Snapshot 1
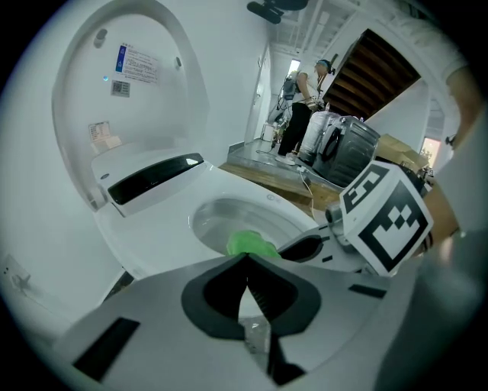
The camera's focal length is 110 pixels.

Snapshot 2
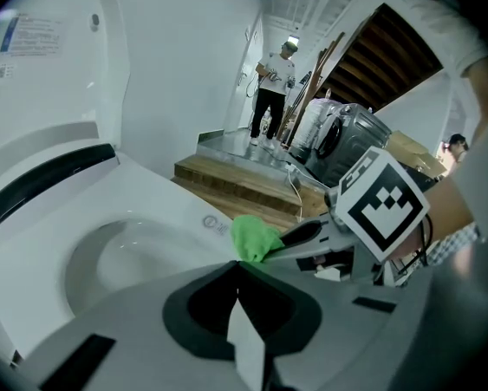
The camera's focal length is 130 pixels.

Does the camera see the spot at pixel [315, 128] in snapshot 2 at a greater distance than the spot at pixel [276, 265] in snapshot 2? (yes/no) Yes.
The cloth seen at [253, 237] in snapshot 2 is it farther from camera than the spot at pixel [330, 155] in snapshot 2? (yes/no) No.
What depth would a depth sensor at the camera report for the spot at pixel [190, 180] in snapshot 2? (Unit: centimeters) 95.0
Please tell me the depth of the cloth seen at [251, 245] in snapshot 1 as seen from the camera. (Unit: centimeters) 13.9
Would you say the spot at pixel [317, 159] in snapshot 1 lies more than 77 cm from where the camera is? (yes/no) Yes.
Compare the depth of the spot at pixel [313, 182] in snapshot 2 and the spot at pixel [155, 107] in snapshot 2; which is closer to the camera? spot at pixel [155, 107] in snapshot 2
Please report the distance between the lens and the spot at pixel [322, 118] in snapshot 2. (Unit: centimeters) 157.0
